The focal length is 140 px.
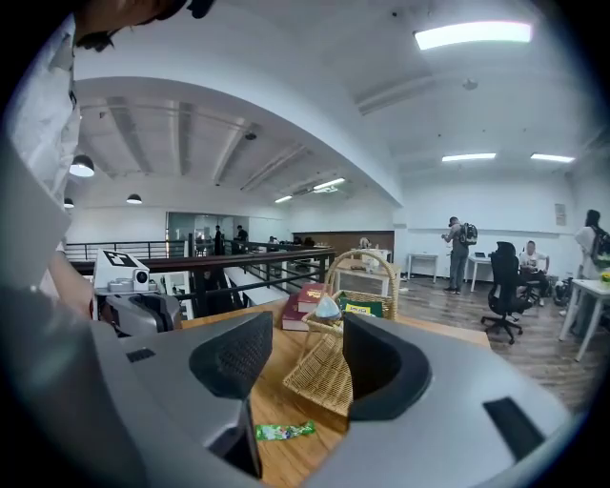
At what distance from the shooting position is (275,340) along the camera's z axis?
466mm

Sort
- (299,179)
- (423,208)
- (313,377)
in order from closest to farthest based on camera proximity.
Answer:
(313,377) < (423,208) < (299,179)

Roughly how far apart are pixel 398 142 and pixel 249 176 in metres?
5.215

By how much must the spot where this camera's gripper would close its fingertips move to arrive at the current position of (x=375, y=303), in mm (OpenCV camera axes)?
(185, 102, 229)

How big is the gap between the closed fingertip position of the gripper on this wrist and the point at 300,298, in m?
0.546

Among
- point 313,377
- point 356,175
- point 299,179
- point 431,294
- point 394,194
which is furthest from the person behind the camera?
point 299,179

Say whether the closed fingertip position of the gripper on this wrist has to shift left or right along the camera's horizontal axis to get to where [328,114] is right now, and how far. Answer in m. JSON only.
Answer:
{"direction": "right", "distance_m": 0.286}

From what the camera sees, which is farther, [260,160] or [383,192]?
[260,160]

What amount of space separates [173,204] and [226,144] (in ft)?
11.431

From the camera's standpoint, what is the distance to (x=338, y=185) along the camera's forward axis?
208.53 inches

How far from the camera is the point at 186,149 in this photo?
10.253 ft

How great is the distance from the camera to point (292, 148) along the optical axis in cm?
344.0

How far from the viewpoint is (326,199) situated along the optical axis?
6.062 metres

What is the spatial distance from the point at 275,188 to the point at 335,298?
6563 mm

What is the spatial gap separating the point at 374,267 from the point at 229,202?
250.96 inches

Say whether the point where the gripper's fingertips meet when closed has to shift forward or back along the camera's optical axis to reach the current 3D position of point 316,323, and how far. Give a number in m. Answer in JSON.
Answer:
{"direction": "forward", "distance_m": 0.135}

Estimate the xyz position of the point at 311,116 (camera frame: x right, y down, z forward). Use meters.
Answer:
(0.055, -1.357, 1.249)

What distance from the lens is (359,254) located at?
0.289 metres

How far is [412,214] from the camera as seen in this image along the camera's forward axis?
12.369 ft

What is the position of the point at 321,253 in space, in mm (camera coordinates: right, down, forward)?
(163, 100, 1489)

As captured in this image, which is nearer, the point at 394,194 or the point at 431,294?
the point at 431,294

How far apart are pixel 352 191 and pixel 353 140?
372.5 cm

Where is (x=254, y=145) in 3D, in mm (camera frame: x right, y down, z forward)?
(-1388, -2670, 3359)

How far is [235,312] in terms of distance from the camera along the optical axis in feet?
2.109

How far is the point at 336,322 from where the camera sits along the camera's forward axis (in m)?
0.240

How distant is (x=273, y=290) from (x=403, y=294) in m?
2.742

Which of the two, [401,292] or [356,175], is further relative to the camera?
[401,292]
